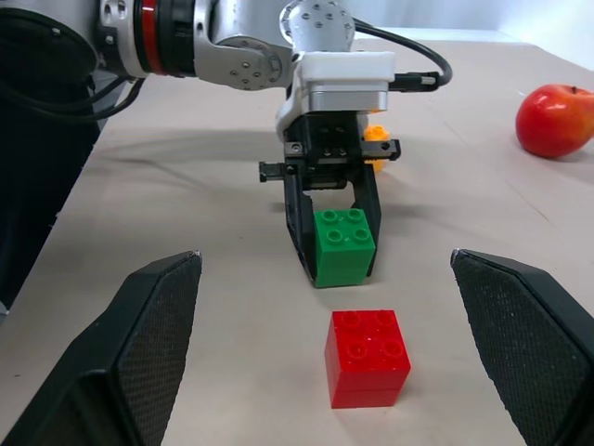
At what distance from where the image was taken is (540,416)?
2.64 inches

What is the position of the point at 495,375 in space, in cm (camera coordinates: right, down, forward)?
(4.6, 3.5, 8.1)

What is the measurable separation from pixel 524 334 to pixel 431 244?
0.647ft

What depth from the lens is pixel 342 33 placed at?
0.25 metres

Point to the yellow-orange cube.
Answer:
(376, 136)

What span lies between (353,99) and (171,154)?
0.21m

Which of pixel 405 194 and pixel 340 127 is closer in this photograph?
pixel 340 127

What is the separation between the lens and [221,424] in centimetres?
16.5

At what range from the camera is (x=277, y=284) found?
8.89 inches

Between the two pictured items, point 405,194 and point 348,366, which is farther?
point 405,194

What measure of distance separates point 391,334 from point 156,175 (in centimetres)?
23.6

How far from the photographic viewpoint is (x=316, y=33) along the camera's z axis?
0.24 meters

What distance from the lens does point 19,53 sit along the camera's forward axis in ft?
0.74

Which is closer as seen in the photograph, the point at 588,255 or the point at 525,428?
the point at 525,428

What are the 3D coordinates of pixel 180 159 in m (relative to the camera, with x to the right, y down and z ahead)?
(-0.101, -0.057, 0.331)

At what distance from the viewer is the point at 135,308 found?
66mm

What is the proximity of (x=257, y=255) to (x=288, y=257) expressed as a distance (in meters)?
0.02

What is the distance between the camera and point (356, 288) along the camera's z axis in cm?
23.0
